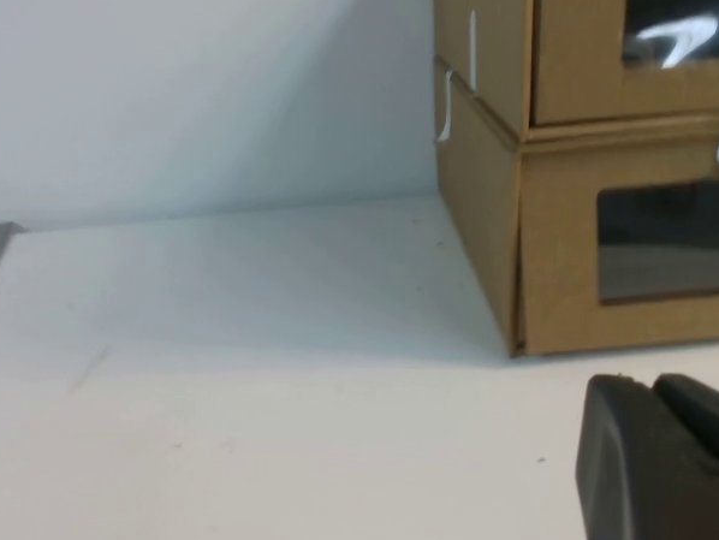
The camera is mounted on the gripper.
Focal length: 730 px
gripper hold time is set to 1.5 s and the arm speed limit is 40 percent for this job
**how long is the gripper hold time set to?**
the gripper hold time is set to 1.5 s.

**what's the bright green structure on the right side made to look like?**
the structure on the right is brown rather than green, and it looks like stacked cardboard boxes or a cabinet.

**Give me the depth of the point @ (577, 49). Give it in centimetres. Just the number.**
38.8

**Let me check the distance from the spot at (321, 348) to the point @ (577, 49). Give it in centimetres. Just the number.**
24.7

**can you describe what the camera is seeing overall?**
a mostly empty white surface runs back to a plain pale wall. on the right there's a brown, cardboard-looking structure with dark rectangular openings or panels in its front. a dark rounded object, likely part of the gripper, pokes in at the bottom right.

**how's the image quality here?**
a bit soft and low-res, with dim, slightly bluish light toward the back

